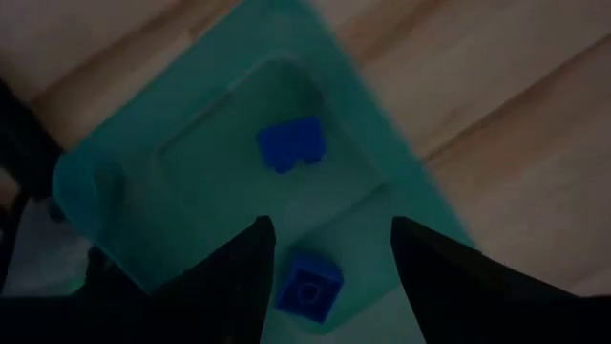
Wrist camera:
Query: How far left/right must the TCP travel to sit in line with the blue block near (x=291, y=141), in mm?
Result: 19 millimetres to the left.
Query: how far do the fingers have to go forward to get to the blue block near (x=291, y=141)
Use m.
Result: 0.067 metres.
